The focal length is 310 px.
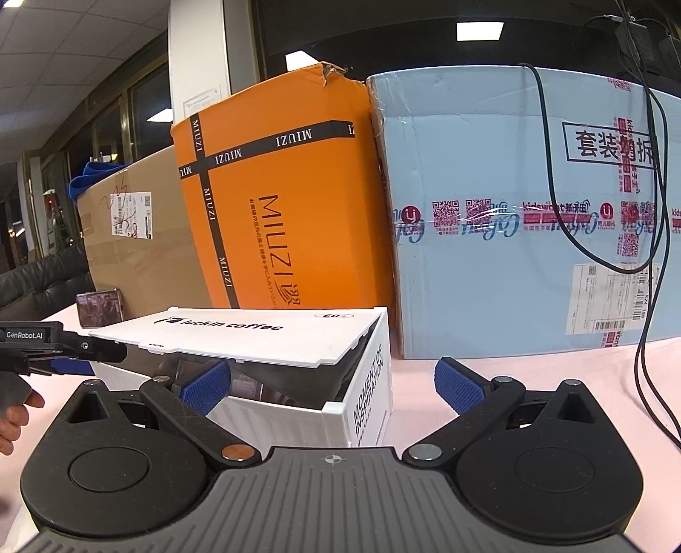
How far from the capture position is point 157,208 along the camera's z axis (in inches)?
16.56

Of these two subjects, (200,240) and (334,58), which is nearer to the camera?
(200,240)

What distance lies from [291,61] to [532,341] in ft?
10.344

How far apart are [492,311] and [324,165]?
7.96 inches

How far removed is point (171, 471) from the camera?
0.152ft

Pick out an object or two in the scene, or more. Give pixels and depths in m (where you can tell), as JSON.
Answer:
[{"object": "pale blue carton", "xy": [532, 221], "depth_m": 0.237}, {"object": "white box", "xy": [366, 391], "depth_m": 0.167}, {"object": "hinged lid", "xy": [256, 336]}]

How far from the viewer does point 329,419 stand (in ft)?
0.417

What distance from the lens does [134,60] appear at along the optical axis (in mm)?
2103

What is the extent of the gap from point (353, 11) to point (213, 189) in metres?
3.079

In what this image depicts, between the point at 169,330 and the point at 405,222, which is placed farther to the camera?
the point at 405,222

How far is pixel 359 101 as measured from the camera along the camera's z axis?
26.2 centimetres

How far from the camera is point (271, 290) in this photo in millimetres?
322

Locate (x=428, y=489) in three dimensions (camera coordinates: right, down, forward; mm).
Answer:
(17, 36, 45)

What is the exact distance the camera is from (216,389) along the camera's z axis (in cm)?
11.3

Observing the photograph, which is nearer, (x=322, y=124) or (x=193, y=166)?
(x=322, y=124)

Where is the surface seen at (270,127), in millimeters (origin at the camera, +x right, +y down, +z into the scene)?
(-52, -138, 252)

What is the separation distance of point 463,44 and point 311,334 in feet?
12.661

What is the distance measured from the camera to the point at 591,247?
223mm
